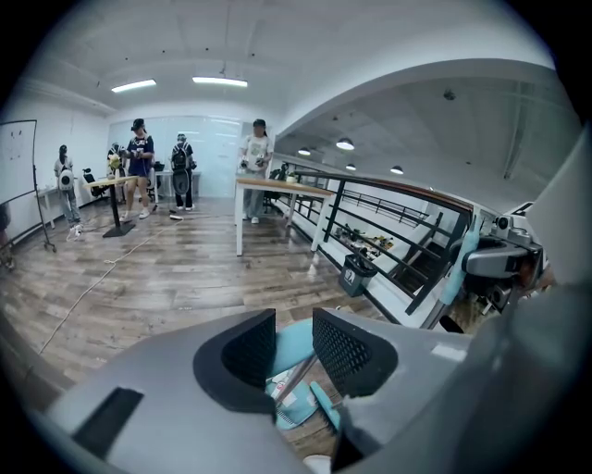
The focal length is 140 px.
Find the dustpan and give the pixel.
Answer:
(299,400)

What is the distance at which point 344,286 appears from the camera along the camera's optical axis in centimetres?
120.7

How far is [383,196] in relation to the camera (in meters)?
6.378

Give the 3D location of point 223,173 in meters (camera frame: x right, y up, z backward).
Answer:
(-2.093, 1.901, -3.663)

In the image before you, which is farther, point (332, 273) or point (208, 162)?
point (208, 162)

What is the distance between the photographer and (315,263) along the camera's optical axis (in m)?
1.537

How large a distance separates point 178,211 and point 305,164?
6622 mm

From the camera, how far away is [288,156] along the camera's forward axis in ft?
20.743

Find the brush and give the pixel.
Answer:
(324,407)

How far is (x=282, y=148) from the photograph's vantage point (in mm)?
6172

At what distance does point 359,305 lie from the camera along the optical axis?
104.0 centimetres

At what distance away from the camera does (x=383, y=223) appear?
20.825ft

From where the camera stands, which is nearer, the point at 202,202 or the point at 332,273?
the point at 332,273

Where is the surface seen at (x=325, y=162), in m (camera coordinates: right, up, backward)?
(1.496, 3.688, -6.272)

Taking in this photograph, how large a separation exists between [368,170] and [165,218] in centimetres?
858.8

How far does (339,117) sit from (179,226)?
5014 mm

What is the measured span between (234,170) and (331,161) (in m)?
4.818

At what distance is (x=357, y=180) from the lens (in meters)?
1.361

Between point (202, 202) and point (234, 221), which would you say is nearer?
point (234, 221)
